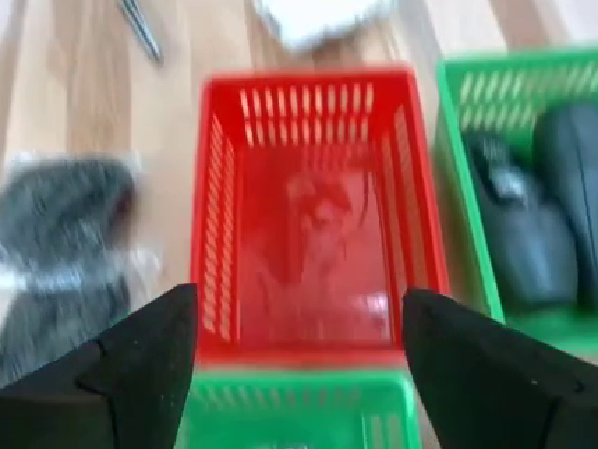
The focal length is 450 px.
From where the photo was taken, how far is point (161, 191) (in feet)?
0.926

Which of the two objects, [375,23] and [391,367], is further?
[375,23]

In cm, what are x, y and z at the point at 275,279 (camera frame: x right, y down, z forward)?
(-1.4, 3.1, 25.9)

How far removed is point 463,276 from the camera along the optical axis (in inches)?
10.18

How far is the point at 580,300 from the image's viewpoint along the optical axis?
0.792 feet

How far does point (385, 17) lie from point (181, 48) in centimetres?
15.0

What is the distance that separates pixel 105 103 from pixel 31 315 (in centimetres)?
15.3

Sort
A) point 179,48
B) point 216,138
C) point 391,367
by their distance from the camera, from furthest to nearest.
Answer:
point 179,48, point 216,138, point 391,367

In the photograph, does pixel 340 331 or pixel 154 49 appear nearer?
pixel 340 331

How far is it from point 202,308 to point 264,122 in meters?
0.122

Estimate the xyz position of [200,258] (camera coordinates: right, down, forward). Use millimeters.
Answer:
(-46, 16, 207)

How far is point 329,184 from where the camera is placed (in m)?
0.281

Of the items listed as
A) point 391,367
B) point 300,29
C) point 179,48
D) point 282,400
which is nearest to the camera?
point 391,367

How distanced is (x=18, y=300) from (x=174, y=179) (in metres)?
0.117

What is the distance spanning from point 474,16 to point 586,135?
0.138 metres

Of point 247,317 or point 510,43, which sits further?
point 510,43

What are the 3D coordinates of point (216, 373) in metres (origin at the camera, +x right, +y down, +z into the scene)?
(-0.035, 0.063, 0.189)

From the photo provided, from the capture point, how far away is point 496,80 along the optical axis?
256 mm

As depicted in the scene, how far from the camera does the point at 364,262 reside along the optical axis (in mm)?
262

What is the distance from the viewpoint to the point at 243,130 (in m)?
0.274

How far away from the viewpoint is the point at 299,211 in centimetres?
27.5

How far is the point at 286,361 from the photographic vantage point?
190 millimetres

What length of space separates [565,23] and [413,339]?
1.059 feet
